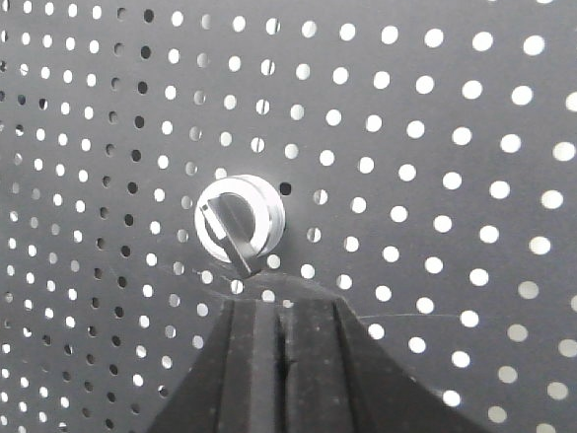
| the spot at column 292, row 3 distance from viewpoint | 20.0 centimetres |
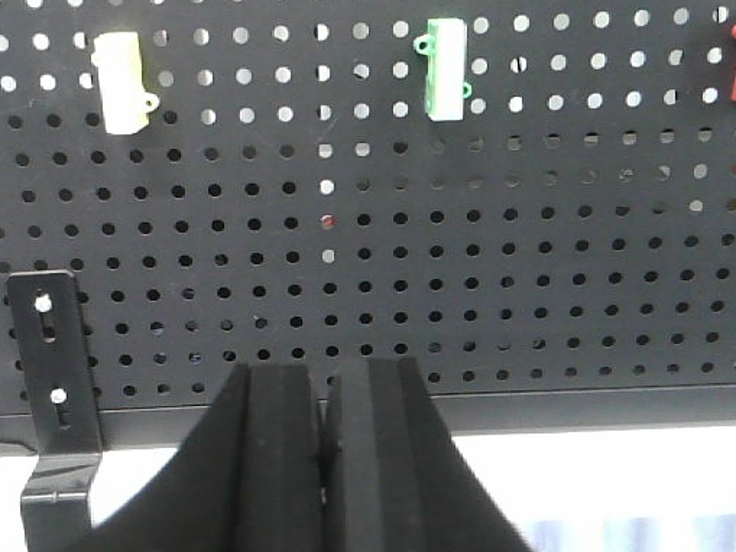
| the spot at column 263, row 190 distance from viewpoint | 30.6 centimetres |
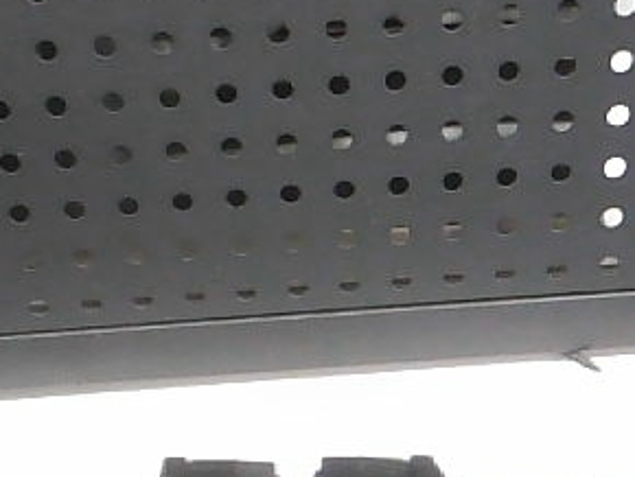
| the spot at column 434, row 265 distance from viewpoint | 33.0 centimetres |
